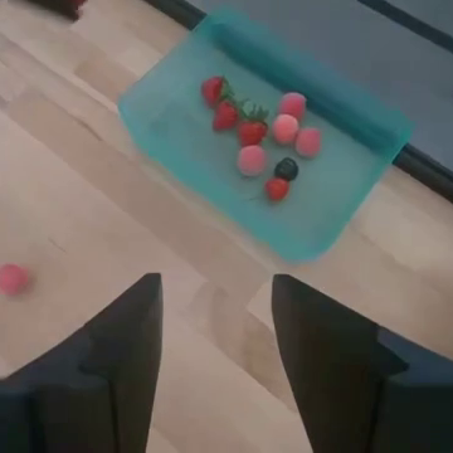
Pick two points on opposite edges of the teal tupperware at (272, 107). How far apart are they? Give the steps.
Actual size ≈ 19.3 cm
Edges: (207, 198), (308, 58)
Size in the image = sqrt((308 - 207)^2 + (198 - 58)^2) = 173 px
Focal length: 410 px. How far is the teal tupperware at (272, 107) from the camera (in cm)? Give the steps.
Depth = focal length * actual size / size in the image = 410 * 19.3 / 173 = 45.7 cm
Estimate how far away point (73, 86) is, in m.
0.50
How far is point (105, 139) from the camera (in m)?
0.48
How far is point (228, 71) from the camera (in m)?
0.51
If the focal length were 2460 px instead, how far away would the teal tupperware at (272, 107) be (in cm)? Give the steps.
Depth = focal length * actual size / size in the image = 2460 * 19.3 / 173 = 274.4 cm
